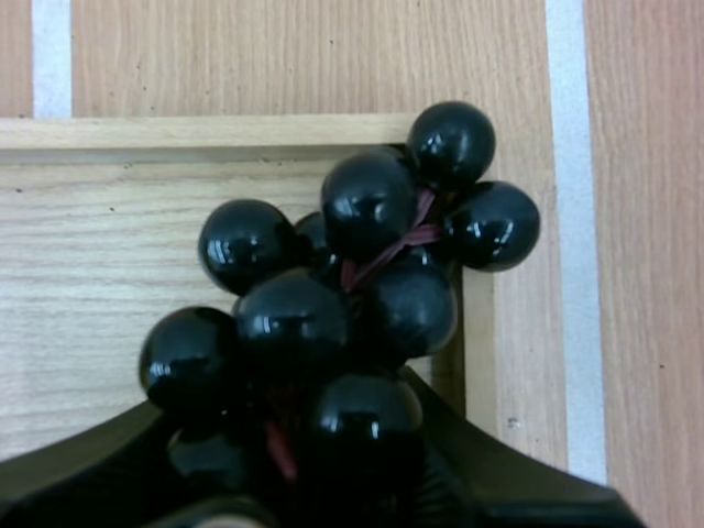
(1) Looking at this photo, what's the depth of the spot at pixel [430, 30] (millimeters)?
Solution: around 132 mm
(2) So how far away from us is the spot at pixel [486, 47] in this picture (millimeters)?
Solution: around 132 mm
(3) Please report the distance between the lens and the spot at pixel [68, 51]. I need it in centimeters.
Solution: around 13.3 cm
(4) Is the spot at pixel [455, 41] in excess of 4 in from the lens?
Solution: yes
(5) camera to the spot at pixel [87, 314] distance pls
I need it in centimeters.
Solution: around 12.4 cm
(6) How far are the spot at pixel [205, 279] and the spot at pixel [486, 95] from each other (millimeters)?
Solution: around 102 mm
